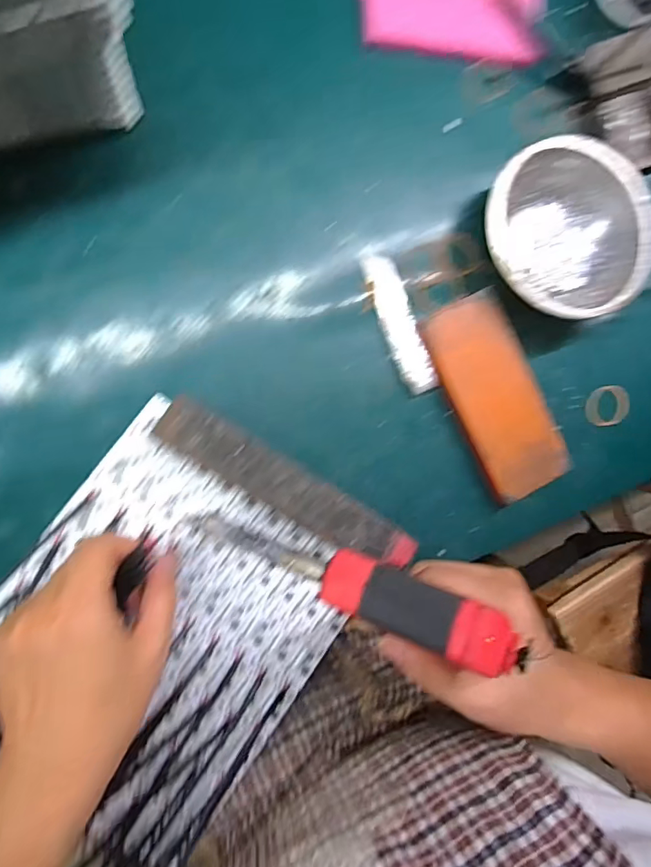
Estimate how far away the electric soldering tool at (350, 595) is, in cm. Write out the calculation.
Edge pixels: (201, 516), (523, 661)
Physical size parallel to the image plane ≈ 17.9 cm
Size in the image = sqrt((523 - 201)^2 + (661 - 516)^2) = 353 px
Focal length ≈ 490 px
Distance = focal length * physical size / size in the image = 490 * 17.9 / 353 = 24.8 cm
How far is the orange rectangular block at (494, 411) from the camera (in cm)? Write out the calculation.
Edge pixels: (450, 303), (540, 488)
Physical size parallel to the image plane ≈ 15.3 cm
Size in the image = sqrt((540 - 450)^2 + (488 - 303)^2) = 206 px
Distance = focal length * physical size / size in the image = 490 * 15.3 / 206 = 36.4 cm
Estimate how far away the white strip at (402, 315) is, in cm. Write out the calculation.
Edge pixels: (373, 253), (423, 393)
Physical size parallel to the image plane ≈ 10.9 cm
Size in the image = sqrt((423 - 373)^2 + (393 - 253)^2) = 149 px
Distance = focal length * physical size / size in the image = 490 * 10.9 / 149 = 35.8 cm
